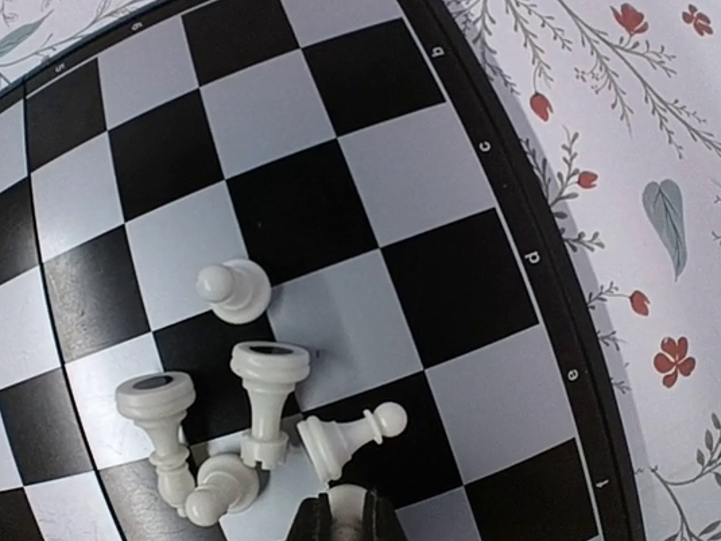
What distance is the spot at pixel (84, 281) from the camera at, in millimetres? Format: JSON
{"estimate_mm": 114}
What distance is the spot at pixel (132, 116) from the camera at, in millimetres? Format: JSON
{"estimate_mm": 121}
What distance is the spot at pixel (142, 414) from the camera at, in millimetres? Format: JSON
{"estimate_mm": 91}
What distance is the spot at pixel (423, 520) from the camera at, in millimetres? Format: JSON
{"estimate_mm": 103}
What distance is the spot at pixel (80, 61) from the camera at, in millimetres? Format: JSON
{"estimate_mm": 125}
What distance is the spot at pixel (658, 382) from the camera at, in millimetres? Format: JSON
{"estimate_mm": 122}
